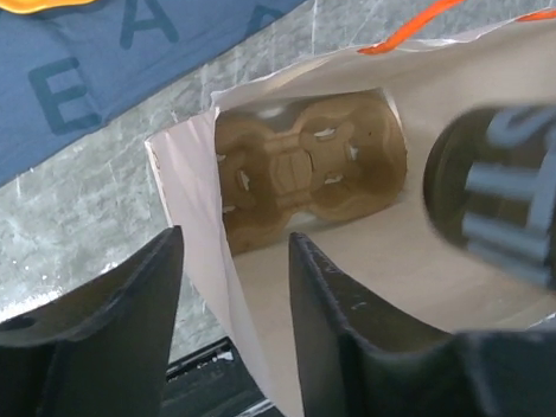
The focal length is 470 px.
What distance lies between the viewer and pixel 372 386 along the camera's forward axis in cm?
5.1

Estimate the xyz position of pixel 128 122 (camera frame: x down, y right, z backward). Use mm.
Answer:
(-73, -127, -385)

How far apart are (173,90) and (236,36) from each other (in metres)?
0.075

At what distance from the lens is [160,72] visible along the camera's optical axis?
0.386 metres

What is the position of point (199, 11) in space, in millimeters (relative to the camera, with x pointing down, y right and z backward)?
(-172, -68, -391)

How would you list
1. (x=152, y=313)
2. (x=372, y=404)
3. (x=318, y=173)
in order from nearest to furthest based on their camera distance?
(x=372, y=404) → (x=152, y=313) → (x=318, y=173)

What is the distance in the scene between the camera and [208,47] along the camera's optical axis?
1.305 feet

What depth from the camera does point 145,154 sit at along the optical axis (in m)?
0.393

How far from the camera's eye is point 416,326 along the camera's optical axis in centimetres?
7.8

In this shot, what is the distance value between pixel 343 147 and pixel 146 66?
19.0cm

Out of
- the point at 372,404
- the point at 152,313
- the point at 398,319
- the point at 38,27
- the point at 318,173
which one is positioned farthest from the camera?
the point at 318,173

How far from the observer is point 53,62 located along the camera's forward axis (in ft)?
1.167

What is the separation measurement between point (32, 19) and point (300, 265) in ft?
1.138

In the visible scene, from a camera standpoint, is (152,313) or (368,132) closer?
(152,313)

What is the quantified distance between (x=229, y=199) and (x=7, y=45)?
0.216 metres

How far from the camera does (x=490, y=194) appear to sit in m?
0.169

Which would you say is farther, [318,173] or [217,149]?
[318,173]

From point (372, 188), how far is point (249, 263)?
13.6 cm

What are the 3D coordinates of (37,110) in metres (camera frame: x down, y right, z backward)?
(-0.078, -0.192, -0.356)

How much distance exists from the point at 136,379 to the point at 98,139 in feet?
1.071

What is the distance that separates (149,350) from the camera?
10.0 cm

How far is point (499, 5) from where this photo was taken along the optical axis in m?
0.505
